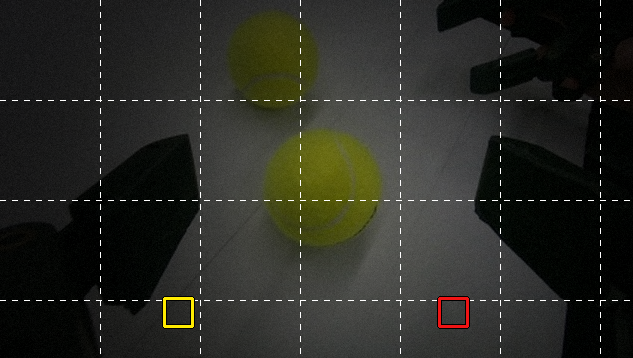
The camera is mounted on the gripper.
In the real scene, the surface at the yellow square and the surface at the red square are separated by 16cm, point to point.
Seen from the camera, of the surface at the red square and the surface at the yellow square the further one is the surface at the red square.
